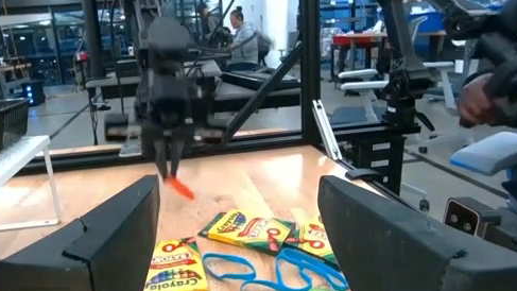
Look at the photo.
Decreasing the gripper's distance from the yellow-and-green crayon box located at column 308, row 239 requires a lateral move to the right.
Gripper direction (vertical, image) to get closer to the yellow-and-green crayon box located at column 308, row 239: down.
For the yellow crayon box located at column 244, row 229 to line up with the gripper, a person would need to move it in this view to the left.
